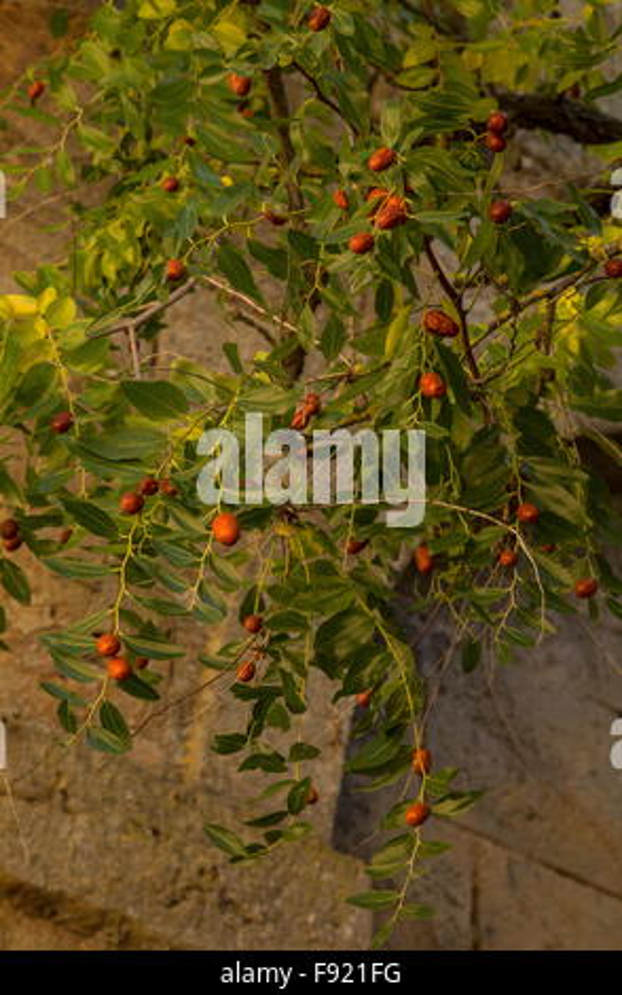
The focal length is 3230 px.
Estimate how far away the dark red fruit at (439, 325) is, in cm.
260.3
